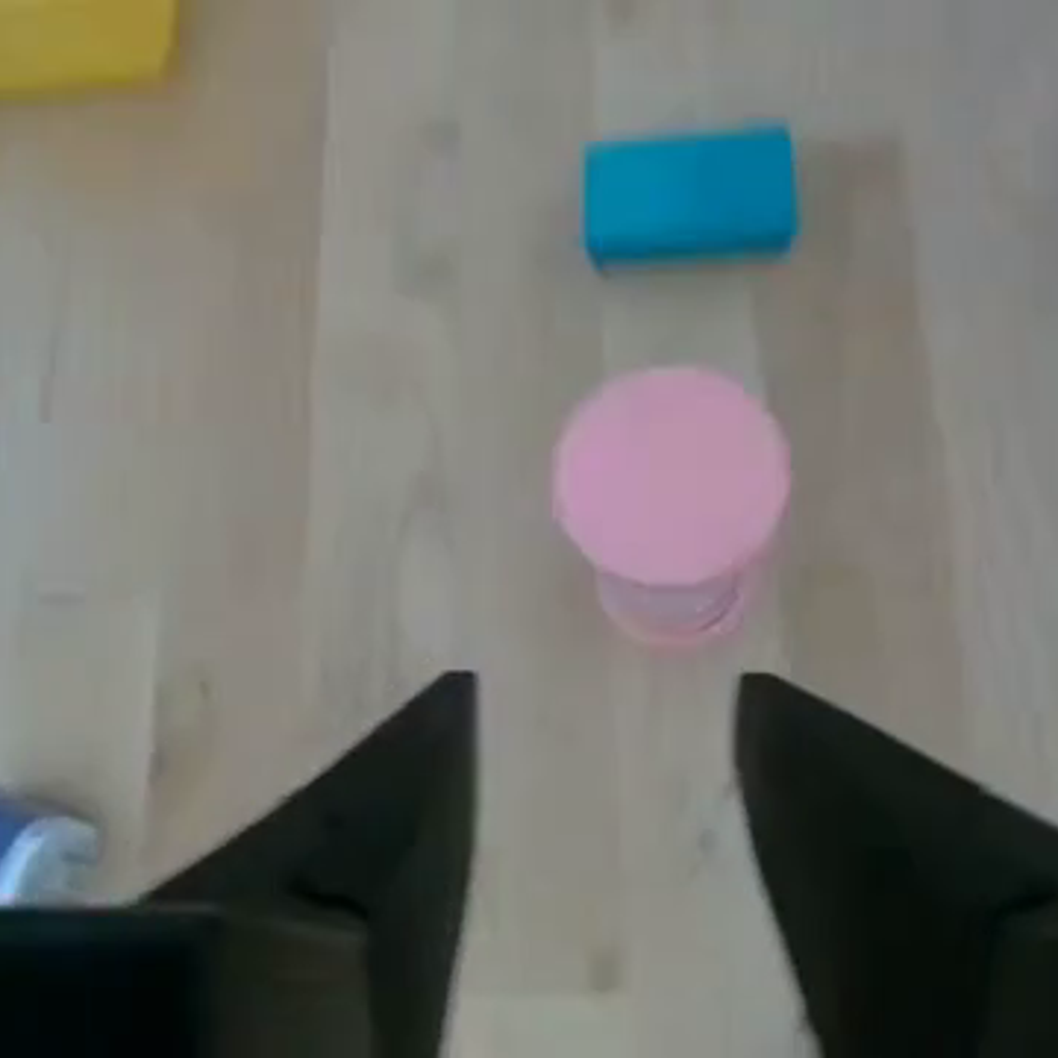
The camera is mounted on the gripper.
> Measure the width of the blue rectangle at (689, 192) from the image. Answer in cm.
The blue rectangle at (689, 192) is roughly 3.6 cm across.
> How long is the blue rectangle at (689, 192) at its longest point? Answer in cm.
The overall length of the blue rectangle at (689, 192) works out to 6.0 cm.
